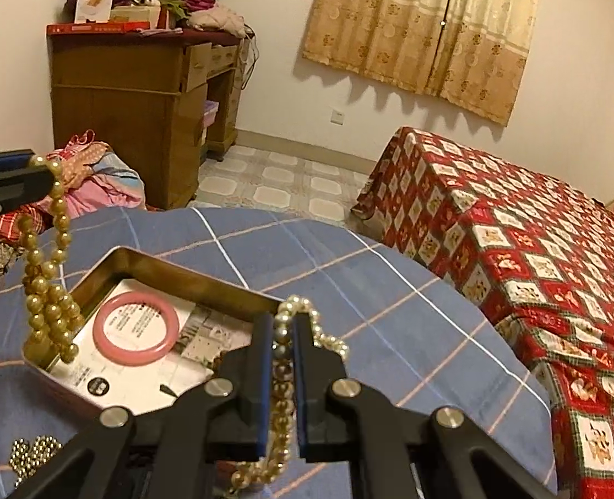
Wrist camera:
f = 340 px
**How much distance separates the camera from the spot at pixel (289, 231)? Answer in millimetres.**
446

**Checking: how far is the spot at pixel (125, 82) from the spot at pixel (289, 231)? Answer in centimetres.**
97.9

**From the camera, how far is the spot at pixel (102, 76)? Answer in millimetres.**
940

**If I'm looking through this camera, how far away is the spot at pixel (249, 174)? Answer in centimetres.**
197.5

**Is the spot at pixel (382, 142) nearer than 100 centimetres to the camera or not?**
Nope

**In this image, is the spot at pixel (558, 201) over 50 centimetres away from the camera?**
Yep

